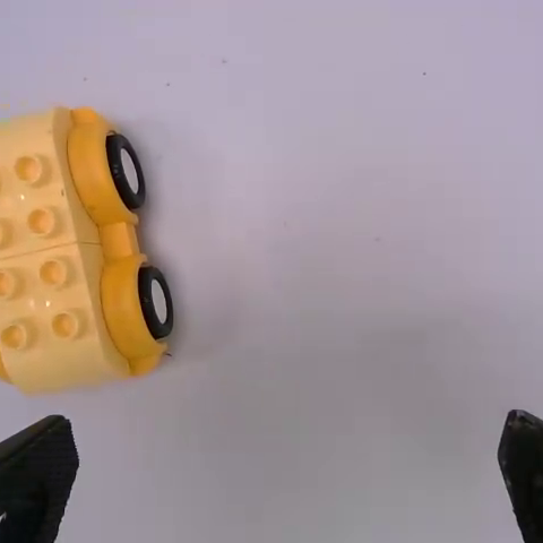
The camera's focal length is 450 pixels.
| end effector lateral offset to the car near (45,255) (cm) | left by 7.3 |
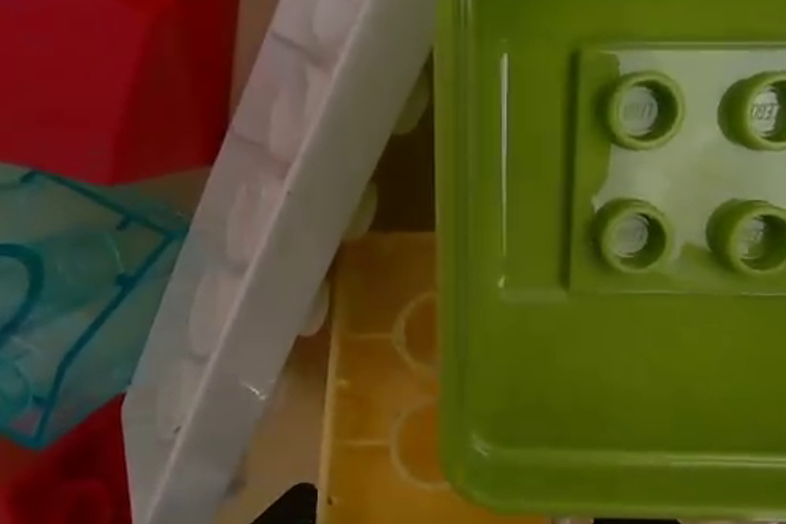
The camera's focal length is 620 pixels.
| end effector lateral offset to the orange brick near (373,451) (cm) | left by 1.2 |
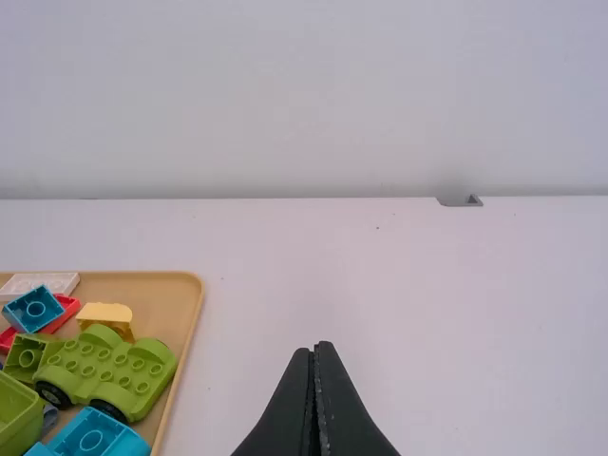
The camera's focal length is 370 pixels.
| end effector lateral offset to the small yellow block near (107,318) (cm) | left by 17.2 |
